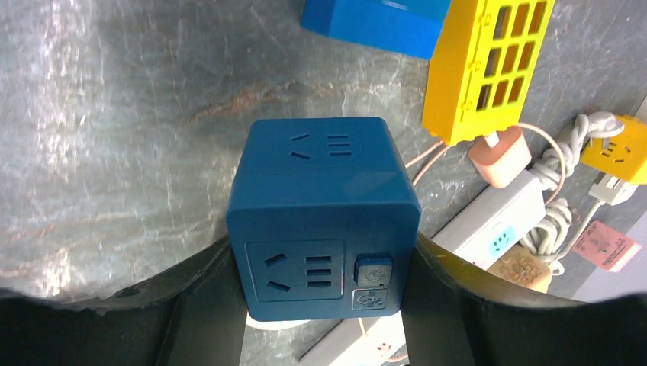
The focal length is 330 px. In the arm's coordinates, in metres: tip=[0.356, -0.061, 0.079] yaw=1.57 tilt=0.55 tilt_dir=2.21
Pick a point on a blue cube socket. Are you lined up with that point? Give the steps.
Blue cube socket: pixel (324, 207)
Going straight down, the gripper lands at: (324, 225)
Error right in the image ≈ -0.016 m
Error up in the image ≈ 0.037 m
Image right, in the arm's axes = (cos(yaw), sin(yaw)) = (cos(1.57), sin(1.57)) = (0.001, 1.000)
Image up, in the arm's axes = (-sin(yaw), cos(yaw)) = (-1.000, 0.001)
Move = error right × image right + error up × image up = -0.016 × (0.001, 1.000) + 0.037 × (-1.000, 0.001) = (-0.037, -0.016) m
New position = tip + move = (0.356, -0.061) + (-0.037, -0.016) = (0.319, -0.077) m
Length of the move = √((-0.037)² + (-0.016)²) = 0.040 m
Lined up (within 0.02 m)? 0.040 ≥ 0.02, so no
